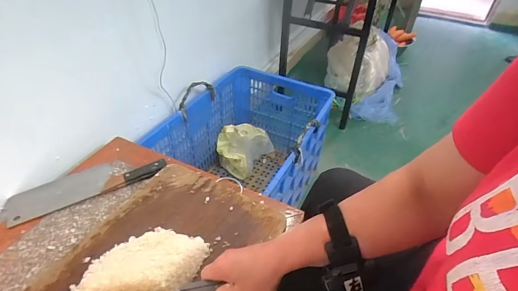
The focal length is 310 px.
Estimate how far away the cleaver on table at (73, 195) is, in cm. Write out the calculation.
Opposite edges: (0, 217), (163, 159)
Physical span ≈ 35.8 cm
Span in the image = √((163 − 0)² + (217 − 159)²) = 173 px
Distance from the camera = focal length × physical span ÷ span in the image = 310 × 35.8 ÷ 173 = 64.2 cm
